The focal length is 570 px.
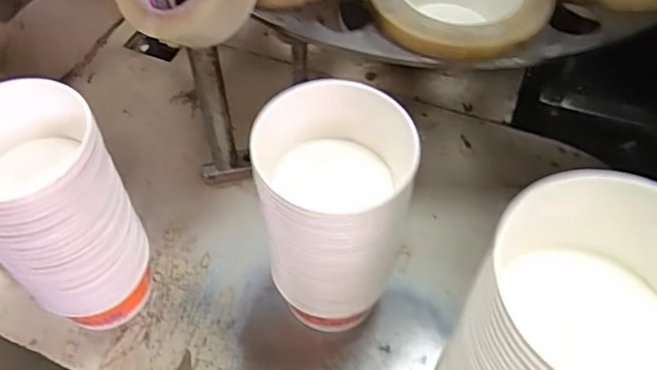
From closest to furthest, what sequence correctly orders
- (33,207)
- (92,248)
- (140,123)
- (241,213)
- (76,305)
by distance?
(33,207)
(92,248)
(76,305)
(241,213)
(140,123)

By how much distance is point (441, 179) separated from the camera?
2.238 feet

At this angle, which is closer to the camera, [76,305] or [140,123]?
[76,305]

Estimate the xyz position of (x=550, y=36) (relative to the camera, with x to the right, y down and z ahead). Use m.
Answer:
(0.196, -0.131, 0.514)

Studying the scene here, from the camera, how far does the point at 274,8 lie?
549 mm

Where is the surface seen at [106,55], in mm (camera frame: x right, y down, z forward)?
(-312, -182, 789)

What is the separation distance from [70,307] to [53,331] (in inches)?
3.73

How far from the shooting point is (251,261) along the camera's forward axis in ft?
2.00

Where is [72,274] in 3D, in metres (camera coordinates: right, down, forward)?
(-0.204, 0.071, 0.449)

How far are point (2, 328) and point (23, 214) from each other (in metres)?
0.25

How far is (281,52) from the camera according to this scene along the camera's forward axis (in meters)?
0.79

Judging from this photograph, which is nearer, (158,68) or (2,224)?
(2,224)

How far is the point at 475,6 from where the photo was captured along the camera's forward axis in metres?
0.59

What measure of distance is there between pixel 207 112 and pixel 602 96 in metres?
0.49

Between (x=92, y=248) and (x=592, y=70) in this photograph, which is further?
(x=592, y=70)

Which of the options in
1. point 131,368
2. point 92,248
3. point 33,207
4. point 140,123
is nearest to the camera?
point 33,207

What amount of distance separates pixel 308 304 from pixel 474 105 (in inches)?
14.94

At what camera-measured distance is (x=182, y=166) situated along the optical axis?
2.255 ft

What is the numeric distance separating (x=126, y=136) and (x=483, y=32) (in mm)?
450

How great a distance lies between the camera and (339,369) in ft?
1.81

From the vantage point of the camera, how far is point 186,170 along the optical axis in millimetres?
684

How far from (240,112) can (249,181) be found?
102 mm

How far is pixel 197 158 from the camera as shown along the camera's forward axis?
0.69m
